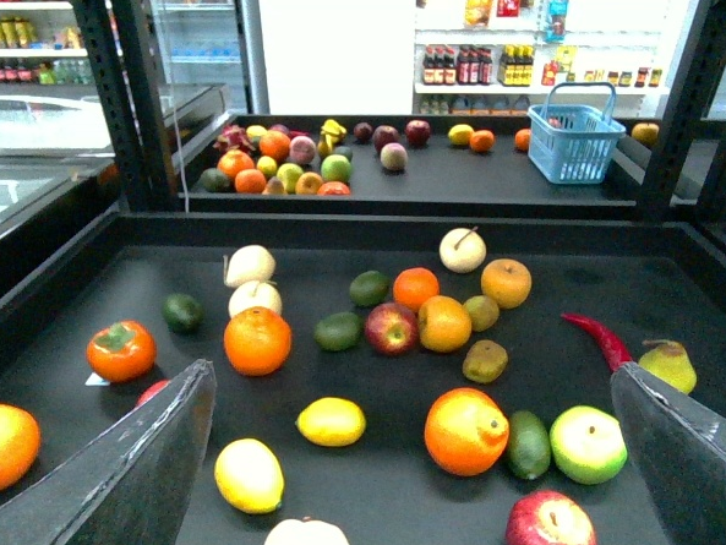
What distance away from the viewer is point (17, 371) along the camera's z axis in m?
0.73

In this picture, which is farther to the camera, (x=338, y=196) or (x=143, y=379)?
(x=338, y=196)

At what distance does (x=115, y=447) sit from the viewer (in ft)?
0.24

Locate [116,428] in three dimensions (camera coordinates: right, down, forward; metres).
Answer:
(-0.038, 0.024, 0.076)

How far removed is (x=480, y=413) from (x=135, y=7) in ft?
3.04

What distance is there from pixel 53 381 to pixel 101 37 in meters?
0.63

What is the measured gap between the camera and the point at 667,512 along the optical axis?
87mm

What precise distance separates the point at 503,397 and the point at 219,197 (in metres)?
0.80

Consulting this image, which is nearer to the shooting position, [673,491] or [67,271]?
[673,491]

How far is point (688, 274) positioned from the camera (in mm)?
909

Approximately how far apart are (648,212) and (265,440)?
0.88 metres

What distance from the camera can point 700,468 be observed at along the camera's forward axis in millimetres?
76

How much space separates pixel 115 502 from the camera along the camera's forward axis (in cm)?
6.8

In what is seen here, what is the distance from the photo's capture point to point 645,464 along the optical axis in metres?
0.09

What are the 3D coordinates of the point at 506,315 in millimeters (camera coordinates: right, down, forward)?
(243, 73, 824)

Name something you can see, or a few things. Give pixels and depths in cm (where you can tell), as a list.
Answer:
- red chili (596,337): 75.2 cm
- lemon (331,421): 58.9 cm
- dark green fruit (527,442): 55.2 cm
- green apple (588,442): 53.7 cm
- red apple (550,529): 43.2 cm
- black shelf (408,230)

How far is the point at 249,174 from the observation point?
51.79 inches

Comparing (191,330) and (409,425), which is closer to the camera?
(409,425)
